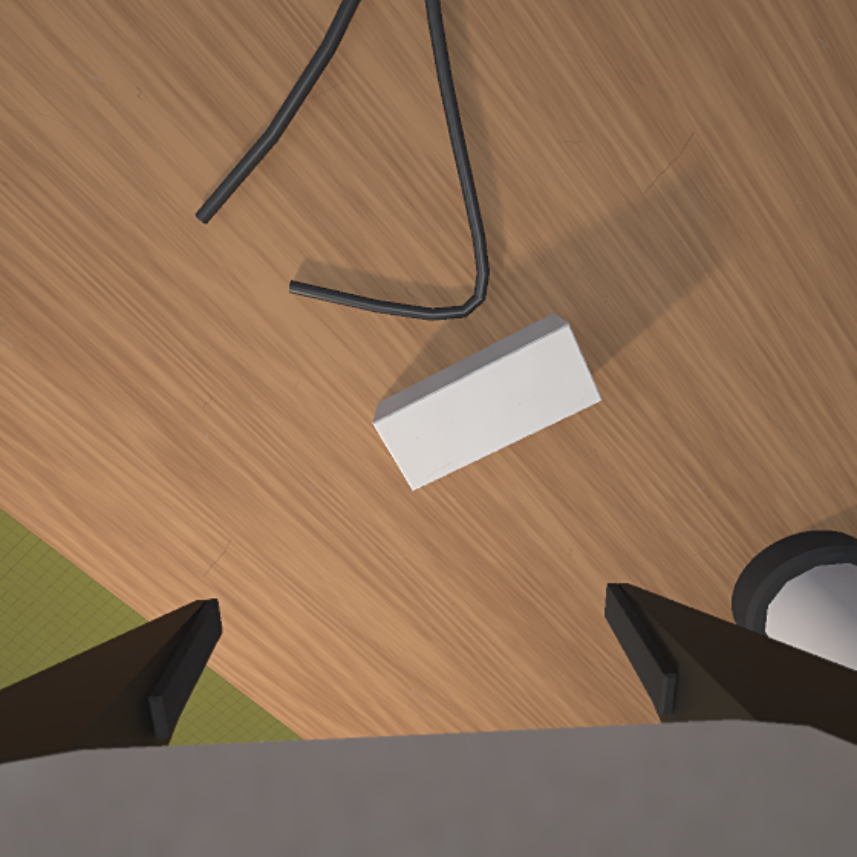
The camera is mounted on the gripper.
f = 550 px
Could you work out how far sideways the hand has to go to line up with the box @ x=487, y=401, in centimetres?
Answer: 3.7 right
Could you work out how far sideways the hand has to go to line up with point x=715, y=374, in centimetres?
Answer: 16.3 right
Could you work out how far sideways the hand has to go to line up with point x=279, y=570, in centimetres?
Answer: 8.2 left
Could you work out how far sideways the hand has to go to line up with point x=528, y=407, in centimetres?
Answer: 5.7 right
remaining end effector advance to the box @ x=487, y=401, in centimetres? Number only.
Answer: 15.3
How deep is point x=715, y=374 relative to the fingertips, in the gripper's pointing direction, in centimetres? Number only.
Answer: 18.3
